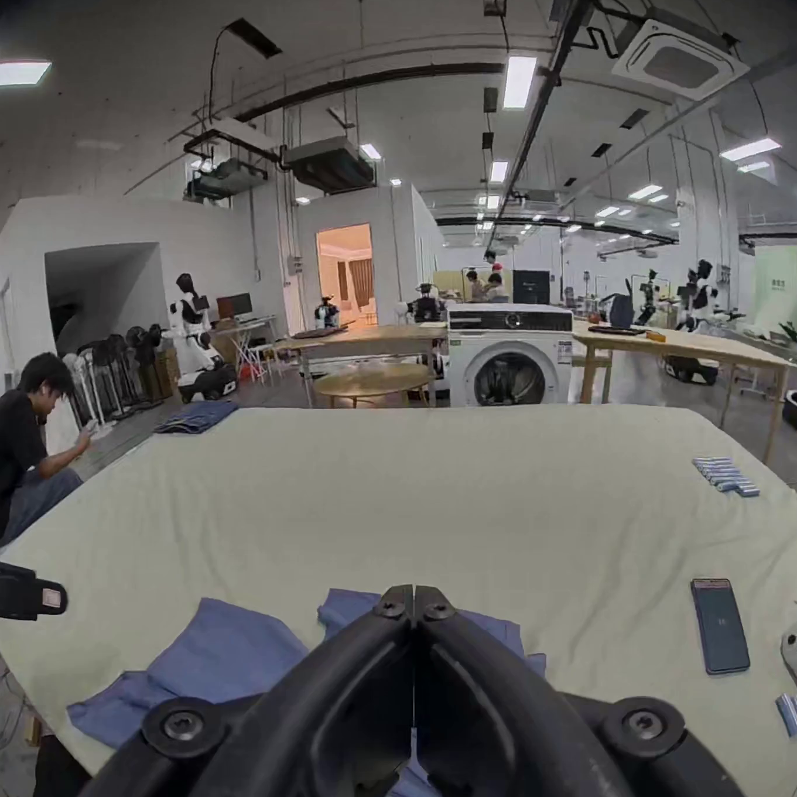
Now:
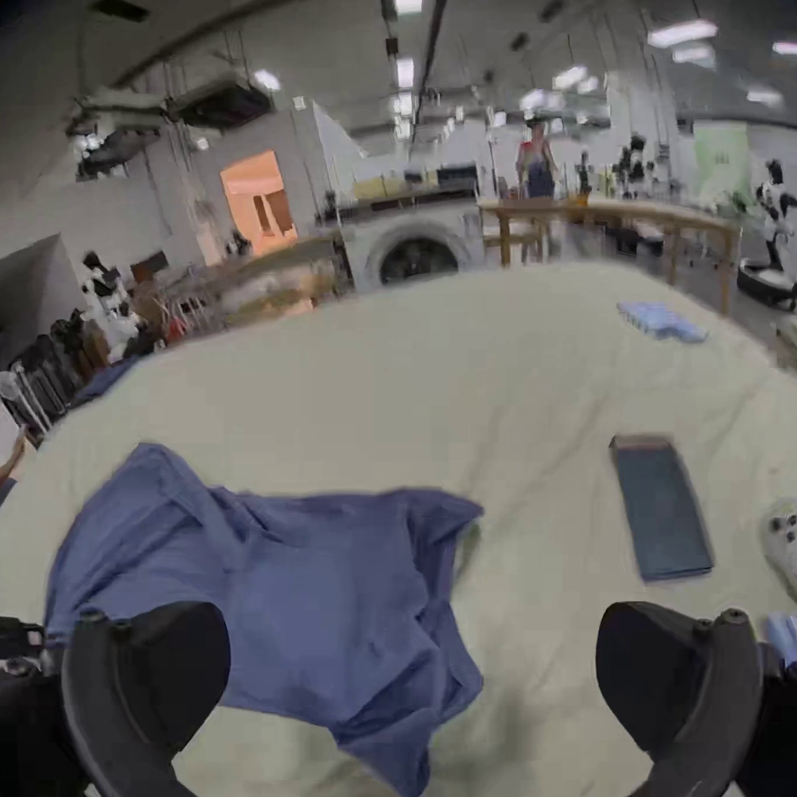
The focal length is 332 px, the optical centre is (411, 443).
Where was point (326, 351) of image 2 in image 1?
[459, 465]
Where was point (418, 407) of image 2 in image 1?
[557, 540]
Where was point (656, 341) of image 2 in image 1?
[722, 494]
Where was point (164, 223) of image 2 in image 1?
[255, 266]
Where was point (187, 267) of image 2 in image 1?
[269, 317]
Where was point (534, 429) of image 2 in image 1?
[643, 569]
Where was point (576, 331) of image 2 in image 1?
[664, 484]
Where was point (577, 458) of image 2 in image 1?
[670, 592]
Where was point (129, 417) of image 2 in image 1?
[243, 468]
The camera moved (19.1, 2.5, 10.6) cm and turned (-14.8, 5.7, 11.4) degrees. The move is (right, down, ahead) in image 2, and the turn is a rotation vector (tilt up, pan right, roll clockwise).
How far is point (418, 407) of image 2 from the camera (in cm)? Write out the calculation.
Same point in image 1: (557, 540)
Lens distortion: too large to triangulate
Depth ~ 43.1 cm
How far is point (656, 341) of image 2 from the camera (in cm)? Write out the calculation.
Same point in image 1: (722, 494)
Lens distortion: too large to triangulate
Depth ~ 45.9 cm
